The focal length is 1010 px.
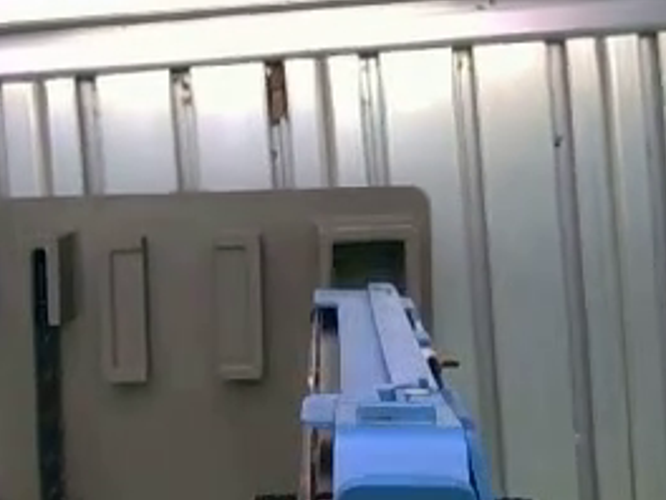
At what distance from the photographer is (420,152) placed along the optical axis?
16.71 inches

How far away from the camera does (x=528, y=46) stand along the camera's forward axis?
1.381 ft

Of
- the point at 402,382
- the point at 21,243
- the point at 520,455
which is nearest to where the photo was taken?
the point at 402,382

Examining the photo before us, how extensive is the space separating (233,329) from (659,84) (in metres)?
0.208

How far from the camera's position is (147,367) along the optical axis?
0.415m

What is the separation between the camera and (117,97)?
418 millimetres

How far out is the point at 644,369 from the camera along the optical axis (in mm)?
436

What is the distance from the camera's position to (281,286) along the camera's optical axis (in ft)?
1.372

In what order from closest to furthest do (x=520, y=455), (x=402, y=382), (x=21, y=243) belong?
(x=402, y=382), (x=21, y=243), (x=520, y=455)

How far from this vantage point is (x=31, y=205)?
41.7 cm

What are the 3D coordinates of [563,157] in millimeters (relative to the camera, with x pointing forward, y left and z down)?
(428, -99, -40)

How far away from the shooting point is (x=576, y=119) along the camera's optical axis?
1.396ft

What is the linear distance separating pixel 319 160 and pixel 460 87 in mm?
68

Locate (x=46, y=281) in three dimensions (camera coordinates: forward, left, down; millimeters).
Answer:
(408, 116, 12)

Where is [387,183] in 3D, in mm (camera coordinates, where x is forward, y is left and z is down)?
(425, -23, -29)

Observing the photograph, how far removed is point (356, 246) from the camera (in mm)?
403

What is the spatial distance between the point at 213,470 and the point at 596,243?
0.188m

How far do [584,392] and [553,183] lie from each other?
0.090 meters

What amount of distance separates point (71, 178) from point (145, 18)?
0.242 feet

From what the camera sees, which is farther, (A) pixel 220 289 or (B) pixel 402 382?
(A) pixel 220 289

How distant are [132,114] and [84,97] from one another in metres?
0.023

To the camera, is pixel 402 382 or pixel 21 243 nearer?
pixel 402 382
